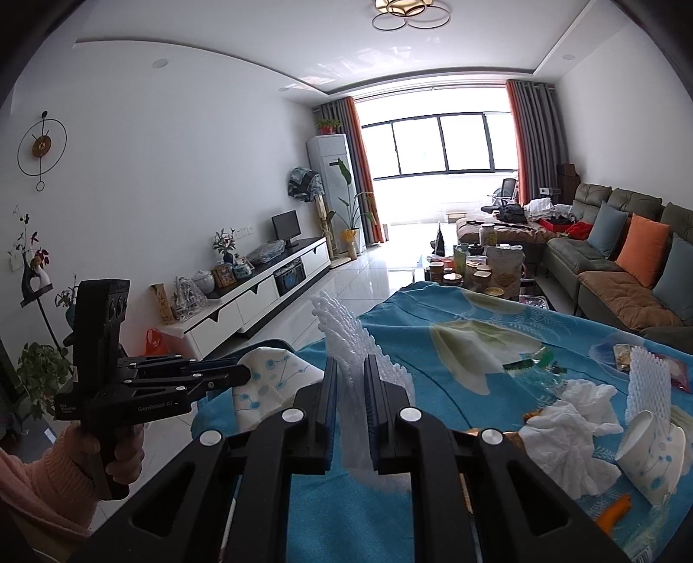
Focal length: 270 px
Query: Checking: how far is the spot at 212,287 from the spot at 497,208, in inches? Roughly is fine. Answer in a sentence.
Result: A string stretched from the spot at 212,287 to the spot at 497,208 would measure 138 inches.
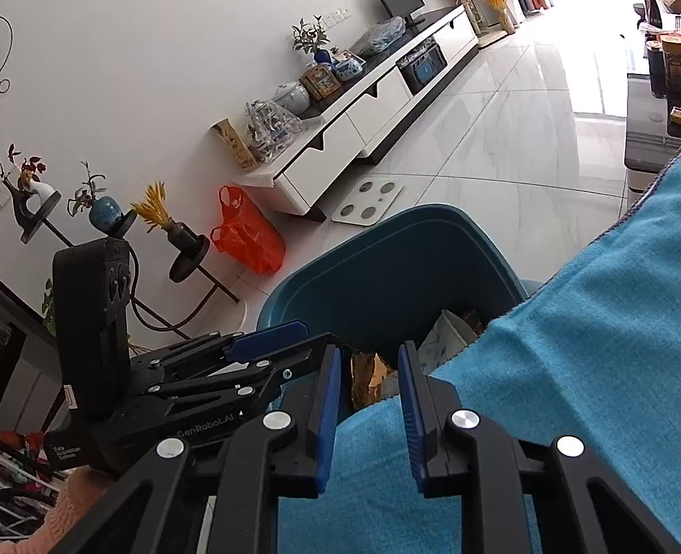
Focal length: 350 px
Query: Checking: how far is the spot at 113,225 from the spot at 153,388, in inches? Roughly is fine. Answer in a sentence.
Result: A string stretched from the spot at 113,225 to the spot at 153,388 would measure 51 inches.
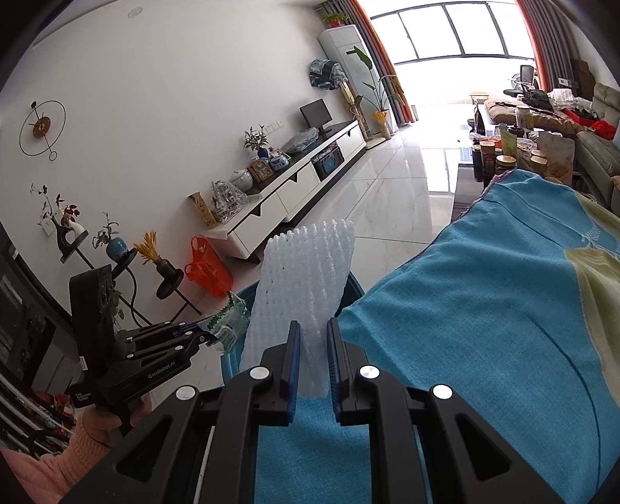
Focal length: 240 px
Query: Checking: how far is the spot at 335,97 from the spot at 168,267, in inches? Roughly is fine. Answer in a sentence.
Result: A string stretched from the spot at 335,97 to the spot at 168,267 would measure 112 inches.
